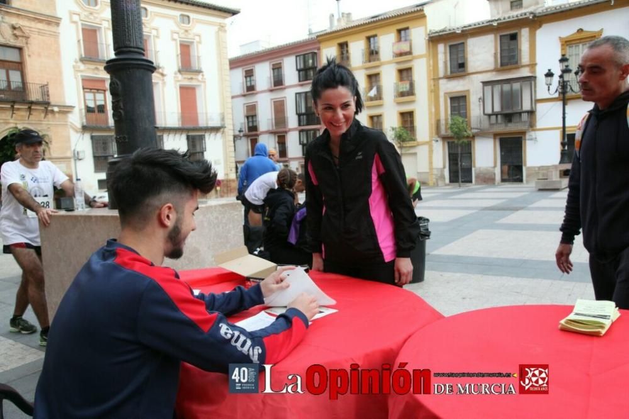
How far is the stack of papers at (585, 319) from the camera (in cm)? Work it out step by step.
Endpoints: (558, 327), (619, 313)
Physical span ≈ 19.4 cm
Apparent span = sqrt((619 - 558)^2 + (327 - 313)^2) = 63 px
Focal length ≈ 460 px
Distance = focal length * physical span / apparent span = 460 * 19.4 / 63 = 141.7 cm
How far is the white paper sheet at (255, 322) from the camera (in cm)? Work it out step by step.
Endpoints: (235, 323), (275, 317)
Physical span ≈ 14.5 cm
Apparent span = sqrt((275 - 235)^2 + (323 - 317)^2) = 40 px
Distance = focal length * physical span / apparent span = 460 * 14.5 / 40 = 166.8 cm
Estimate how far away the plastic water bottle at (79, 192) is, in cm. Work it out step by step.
Endpoints: (77, 178), (81, 210)
Physical span ≈ 26.2 cm
Apparent span = sqrt((81 - 77)^2 + (210 - 178)^2) = 32 px
Distance = focal length * physical span / apparent span = 460 * 26.2 / 32 = 376.6 cm
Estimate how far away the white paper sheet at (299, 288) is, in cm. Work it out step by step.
Endpoints: (264, 303), (335, 301)
Physical span ≈ 27.2 cm
Apparent span = sqrt((335 - 264)^2 + (303 - 301)^2) = 71 px
Distance = focal length * physical span / apparent span = 460 * 27.2 / 71 = 176.2 cm
